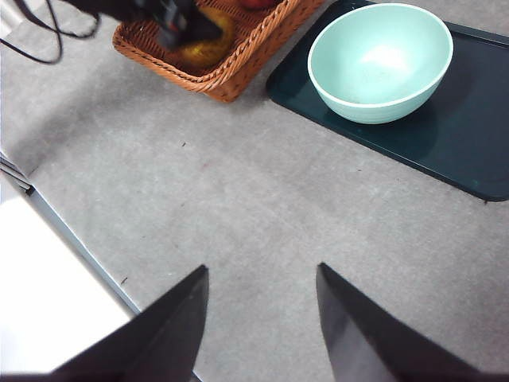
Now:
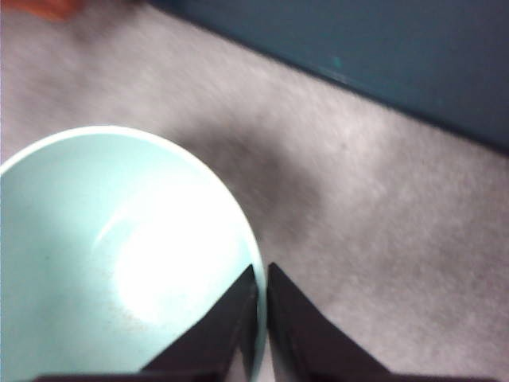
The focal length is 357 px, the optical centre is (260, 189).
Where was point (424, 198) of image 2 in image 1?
[396, 196]
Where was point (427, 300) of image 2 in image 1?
[392, 243]
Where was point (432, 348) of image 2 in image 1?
[392, 266]
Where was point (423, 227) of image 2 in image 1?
[394, 209]
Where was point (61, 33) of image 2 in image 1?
[226, 109]
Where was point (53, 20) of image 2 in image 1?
[223, 103]
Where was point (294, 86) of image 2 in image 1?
[338, 141]
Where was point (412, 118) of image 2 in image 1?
[395, 160]
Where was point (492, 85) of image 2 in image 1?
[435, 148]
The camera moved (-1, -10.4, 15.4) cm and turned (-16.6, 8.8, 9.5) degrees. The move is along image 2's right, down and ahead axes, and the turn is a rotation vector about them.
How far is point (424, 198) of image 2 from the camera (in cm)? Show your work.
Same point in image 1: (396, 196)
Lens distortion: small
With the camera's turn undone = (396, 196) rotated by (16.6, -8.8, -9.5) degrees = (331, 74)
Shift in y = 74 − 198 = -124 px
Pixels from centre = 74 − 189 = -115 px
Depth = (focal length × move down − pixels from centre × move ahead) / shift = (357 × (-10.4) − (-115) × 15.4) / (-124) = (-3712.8 − (-1771)) / (-124) = -1941.8 / (-124) = 15.7 cm
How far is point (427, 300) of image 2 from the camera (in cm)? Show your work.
Same point in image 1: (392, 243)
Lens distortion: small
With the camera's turn undone = (392, 243) rotated by (16.6, -8.8, -9.5) degrees = (331, 122)
Shift in y = 122 − 300 = -178 px
Pixels from centre = 122 − 189 = -67 px
Depth = (focal length × move down − pixels from centre × move ahead) / shift = (357 × (-10.4) − (-67) × 15.4) / (-178) = (-3712.8 − (-1031.8)) / (-178) = -2681 / (-178) = 15.1 cm
